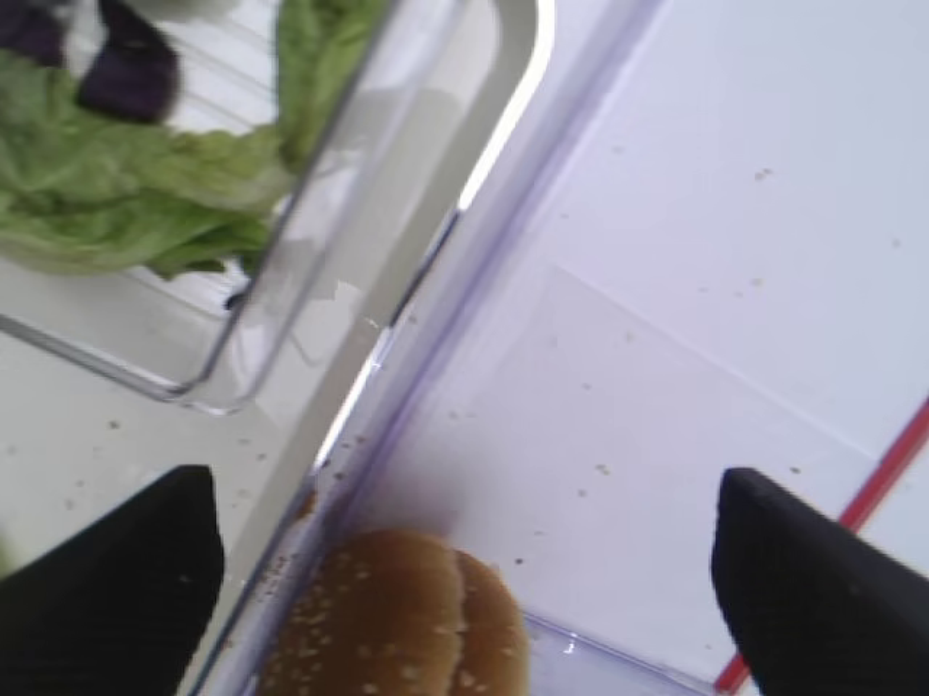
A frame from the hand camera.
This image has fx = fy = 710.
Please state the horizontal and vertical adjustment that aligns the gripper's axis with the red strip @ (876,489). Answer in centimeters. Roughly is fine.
15 centimetres right / 7 centimetres down
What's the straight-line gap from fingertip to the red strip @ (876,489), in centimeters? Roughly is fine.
~20 centimetres
